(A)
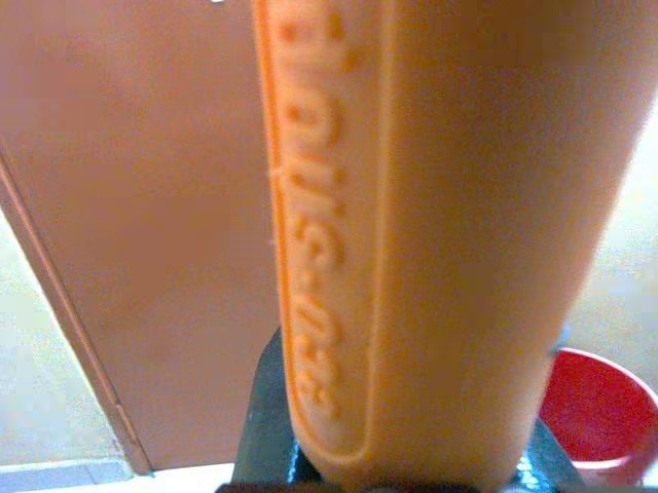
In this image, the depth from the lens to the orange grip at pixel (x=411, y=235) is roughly 55 mm.
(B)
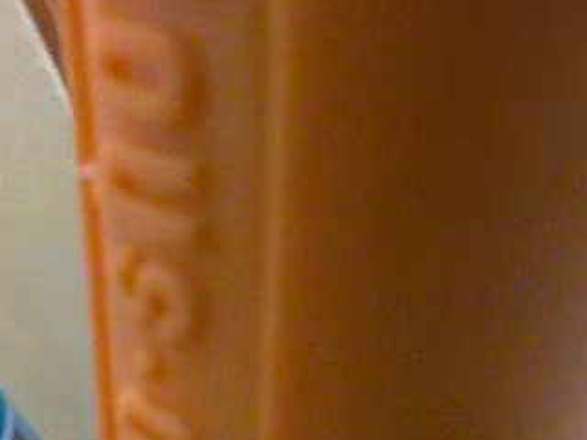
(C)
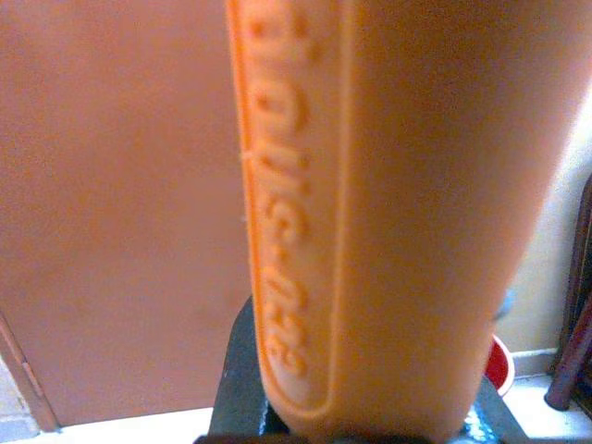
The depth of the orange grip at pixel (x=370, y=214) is 55 mm.
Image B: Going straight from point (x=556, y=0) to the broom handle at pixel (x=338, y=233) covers 19 mm.
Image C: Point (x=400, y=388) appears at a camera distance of 65 mm.
